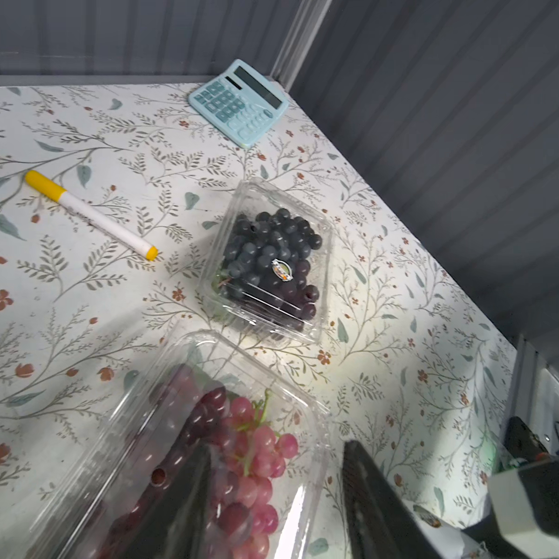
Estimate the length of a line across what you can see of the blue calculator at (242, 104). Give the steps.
Real size: about 11.8 cm
Opposite edges: (214, 79), (268, 128)
Size in the image = sqrt((268 - 214)^2 + (128 - 79)^2) = 73 px
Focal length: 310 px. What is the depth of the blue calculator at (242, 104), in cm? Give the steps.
Distance = focal length * real size / size in the image = 310 * 11.8 / 73 = 50.1 cm
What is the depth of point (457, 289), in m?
0.595
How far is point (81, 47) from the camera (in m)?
0.425
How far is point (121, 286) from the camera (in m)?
0.306
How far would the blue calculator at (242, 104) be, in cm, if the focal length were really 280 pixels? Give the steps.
Distance = focal length * real size / size in the image = 280 * 11.8 / 73 = 45.3 cm
